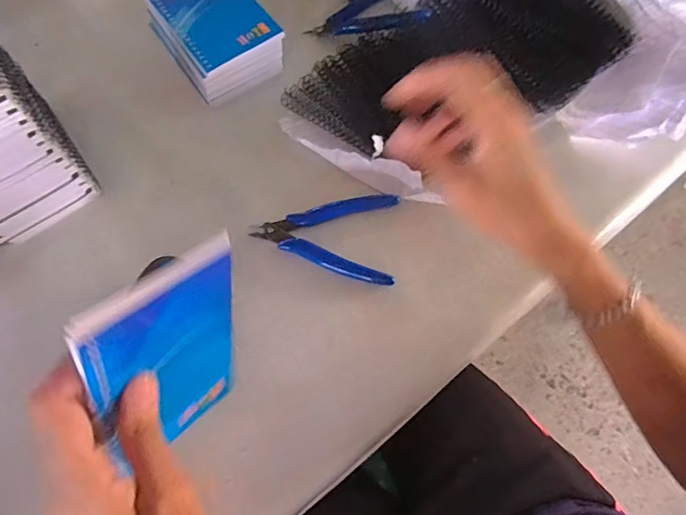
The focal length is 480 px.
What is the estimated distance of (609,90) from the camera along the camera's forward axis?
1.351ft

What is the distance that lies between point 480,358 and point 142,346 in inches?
40.43

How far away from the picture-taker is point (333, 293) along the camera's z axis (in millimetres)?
387

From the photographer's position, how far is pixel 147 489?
20.6 centimetres

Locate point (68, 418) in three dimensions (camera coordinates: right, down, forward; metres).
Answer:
(-0.111, 0.065, 0.194)

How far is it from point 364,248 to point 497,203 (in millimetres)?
136

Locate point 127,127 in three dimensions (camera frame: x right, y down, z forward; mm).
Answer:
(-199, -121, 444)

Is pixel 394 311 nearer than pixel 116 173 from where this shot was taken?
Yes

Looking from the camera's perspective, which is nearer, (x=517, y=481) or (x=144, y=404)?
(x=144, y=404)

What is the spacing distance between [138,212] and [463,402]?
370 millimetres

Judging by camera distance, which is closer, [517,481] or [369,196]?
[369,196]

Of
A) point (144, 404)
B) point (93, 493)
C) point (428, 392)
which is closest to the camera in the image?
point (93, 493)

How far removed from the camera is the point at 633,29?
425mm

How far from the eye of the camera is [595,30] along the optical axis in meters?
0.44

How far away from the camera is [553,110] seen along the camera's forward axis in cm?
43.8

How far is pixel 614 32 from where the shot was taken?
436 mm

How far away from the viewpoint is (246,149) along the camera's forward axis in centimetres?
44.2

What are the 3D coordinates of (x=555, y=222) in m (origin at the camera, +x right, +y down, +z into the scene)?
(0.126, -0.021, 0.285)

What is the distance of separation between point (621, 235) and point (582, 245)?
1.10 m

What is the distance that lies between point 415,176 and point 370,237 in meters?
0.06

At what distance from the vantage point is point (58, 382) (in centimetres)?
19.4

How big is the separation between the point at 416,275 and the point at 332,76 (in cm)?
21.0

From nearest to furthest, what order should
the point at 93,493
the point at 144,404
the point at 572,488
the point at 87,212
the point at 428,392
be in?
the point at 93,493 < the point at 144,404 < the point at 428,392 < the point at 87,212 < the point at 572,488
